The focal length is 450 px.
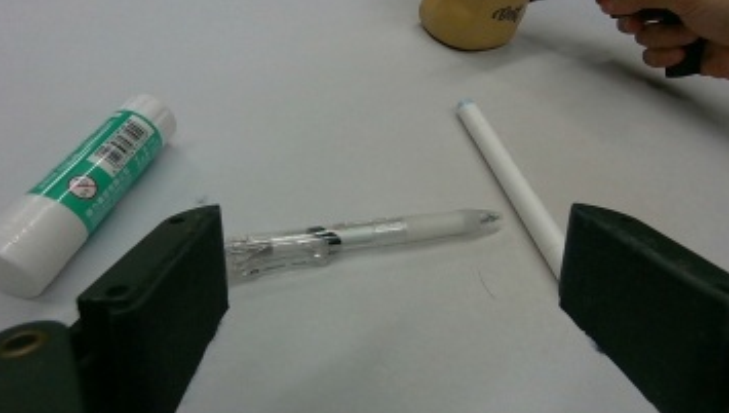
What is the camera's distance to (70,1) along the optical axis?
0.299 metres

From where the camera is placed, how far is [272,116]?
0.823 feet

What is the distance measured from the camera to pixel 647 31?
0.339 meters

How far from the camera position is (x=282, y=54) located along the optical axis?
300mm

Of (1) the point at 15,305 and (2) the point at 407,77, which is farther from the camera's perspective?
(2) the point at 407,77

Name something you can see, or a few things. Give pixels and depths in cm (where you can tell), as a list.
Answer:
- clear pen (366, 235)
- white stick (510, 185): 23.3 cm

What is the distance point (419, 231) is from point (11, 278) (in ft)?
0.502

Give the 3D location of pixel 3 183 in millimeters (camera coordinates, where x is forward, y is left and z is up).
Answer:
(182, 151, 9)

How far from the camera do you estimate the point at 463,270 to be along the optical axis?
0.199m

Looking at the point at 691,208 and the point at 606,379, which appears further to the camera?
the point at 691,208

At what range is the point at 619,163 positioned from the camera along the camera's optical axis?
28.5cm

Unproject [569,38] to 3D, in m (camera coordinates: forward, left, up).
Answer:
(0.423, -0.196, 0.161)

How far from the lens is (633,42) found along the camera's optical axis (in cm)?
45.1

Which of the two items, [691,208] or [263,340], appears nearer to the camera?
[263,340]

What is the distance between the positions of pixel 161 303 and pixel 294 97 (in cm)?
21.5

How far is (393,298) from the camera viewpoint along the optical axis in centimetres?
18.1

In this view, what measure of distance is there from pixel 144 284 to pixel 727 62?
0.398m

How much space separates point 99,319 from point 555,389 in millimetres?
159
